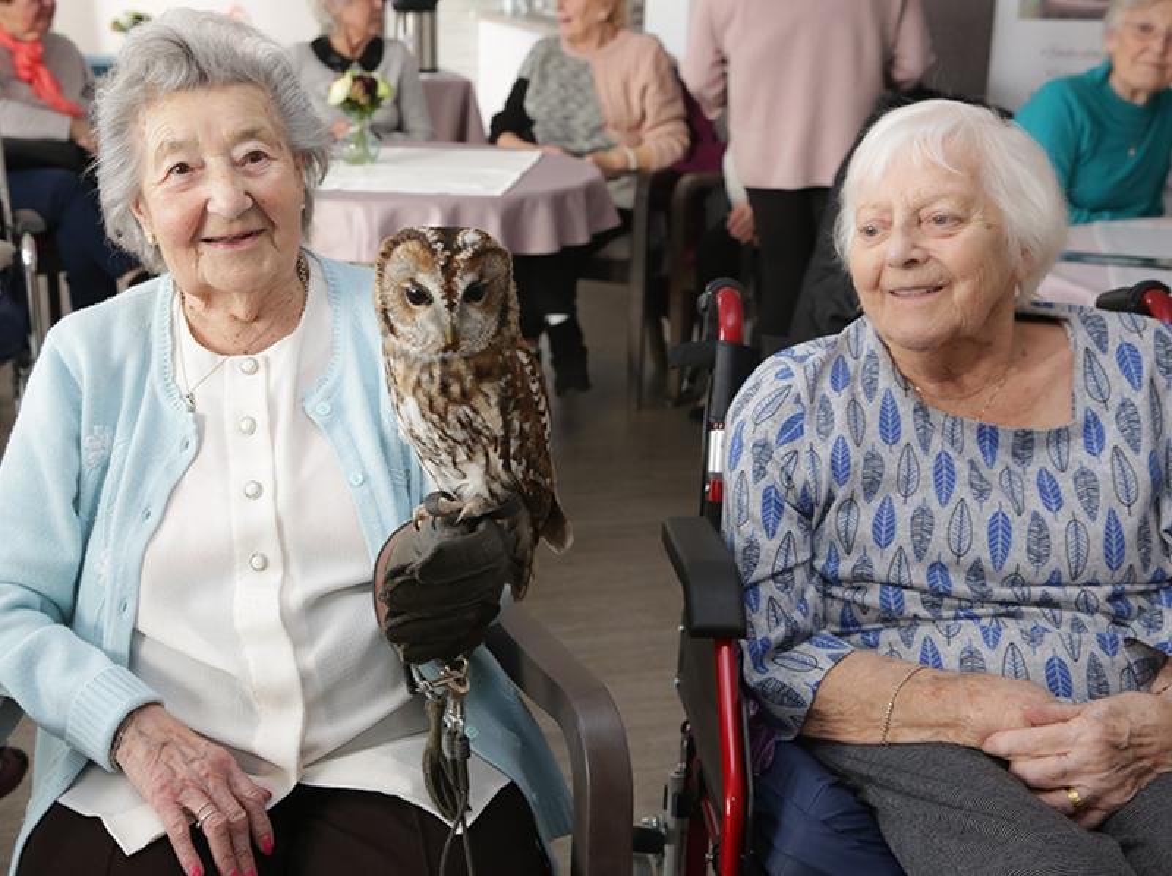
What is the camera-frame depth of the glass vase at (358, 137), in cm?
388.3
